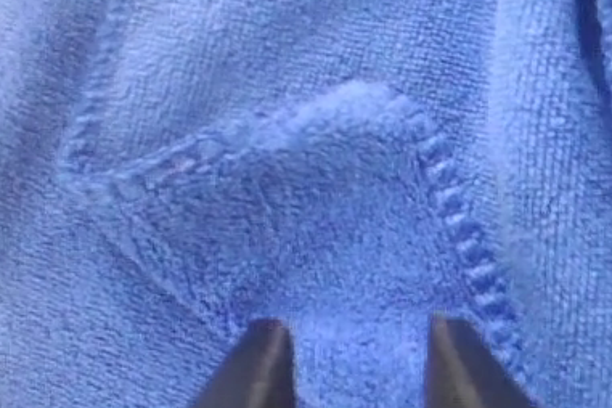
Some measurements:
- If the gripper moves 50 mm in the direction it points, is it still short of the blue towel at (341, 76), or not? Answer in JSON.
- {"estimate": false}
